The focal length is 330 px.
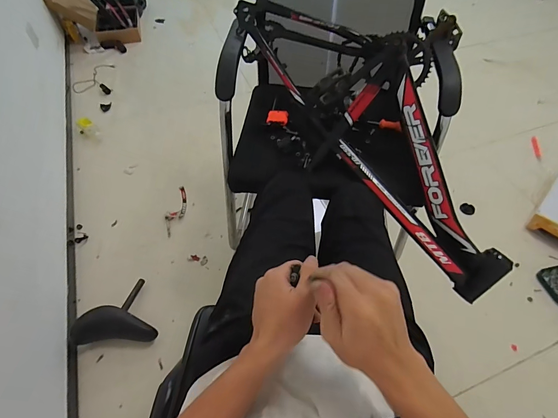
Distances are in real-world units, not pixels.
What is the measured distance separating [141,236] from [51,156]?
0.50 meters

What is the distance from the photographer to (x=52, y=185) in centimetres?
122.8

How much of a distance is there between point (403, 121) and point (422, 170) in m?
0.12

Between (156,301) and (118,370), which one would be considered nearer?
(118,370)

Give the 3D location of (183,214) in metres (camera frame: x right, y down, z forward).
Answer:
(-0.370, 0.020, 1.291)

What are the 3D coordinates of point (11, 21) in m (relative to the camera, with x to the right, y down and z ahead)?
(-1.041, -0.732, 1.300)

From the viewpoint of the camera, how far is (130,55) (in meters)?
2.00

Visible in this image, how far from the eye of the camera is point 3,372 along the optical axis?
2.353 feet

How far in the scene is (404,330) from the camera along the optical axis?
1.054 ft

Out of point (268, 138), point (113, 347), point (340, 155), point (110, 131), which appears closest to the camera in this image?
point (340, 155)

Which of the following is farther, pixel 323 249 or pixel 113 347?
pixel 113 347

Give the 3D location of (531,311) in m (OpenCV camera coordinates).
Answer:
(0.803, 0.327, 1.062)

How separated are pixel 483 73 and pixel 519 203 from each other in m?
1.11

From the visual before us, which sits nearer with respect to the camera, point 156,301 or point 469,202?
point 156,301

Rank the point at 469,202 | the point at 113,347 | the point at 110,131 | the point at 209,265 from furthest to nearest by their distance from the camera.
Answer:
the point at 110,131 → the point at 469,202 → the point at 209,265 → the point at 113,347

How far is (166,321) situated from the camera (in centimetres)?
102.6

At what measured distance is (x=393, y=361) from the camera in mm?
301

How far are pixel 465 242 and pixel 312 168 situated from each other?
1.219 ft

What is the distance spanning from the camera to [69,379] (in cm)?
88.1

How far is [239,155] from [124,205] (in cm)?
68.8

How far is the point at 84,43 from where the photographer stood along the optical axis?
7.006 feet

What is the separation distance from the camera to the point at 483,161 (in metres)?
1.48

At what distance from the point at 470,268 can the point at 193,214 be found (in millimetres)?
938
